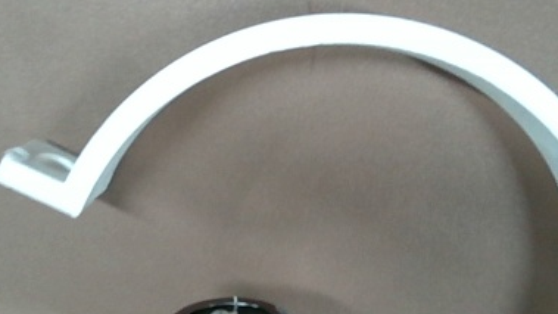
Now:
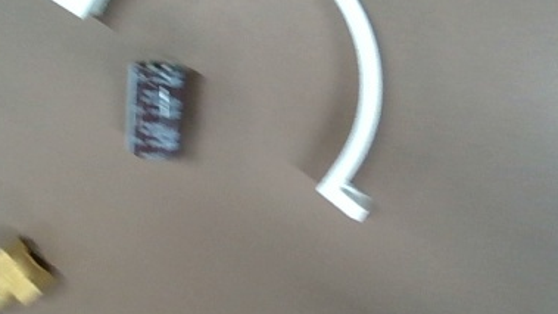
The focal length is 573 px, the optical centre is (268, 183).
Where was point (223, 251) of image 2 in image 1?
out of view
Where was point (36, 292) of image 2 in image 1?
out of view
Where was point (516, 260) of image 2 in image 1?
out of view
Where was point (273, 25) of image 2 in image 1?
[411, 178]
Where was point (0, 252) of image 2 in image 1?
out of view
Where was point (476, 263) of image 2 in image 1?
out of view
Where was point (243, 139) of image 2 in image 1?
out of view
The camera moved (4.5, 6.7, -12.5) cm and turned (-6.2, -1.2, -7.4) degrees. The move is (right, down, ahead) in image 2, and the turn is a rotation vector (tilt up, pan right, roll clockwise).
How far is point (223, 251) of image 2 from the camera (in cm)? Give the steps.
Match in image 1: out of view, so can't triangulate
Estimated depth ≈ 33.9 cm
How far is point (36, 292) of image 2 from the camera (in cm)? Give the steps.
Match in image 1: out of view, so can't triangulate
Estimated depth ≈ 34.0 cm
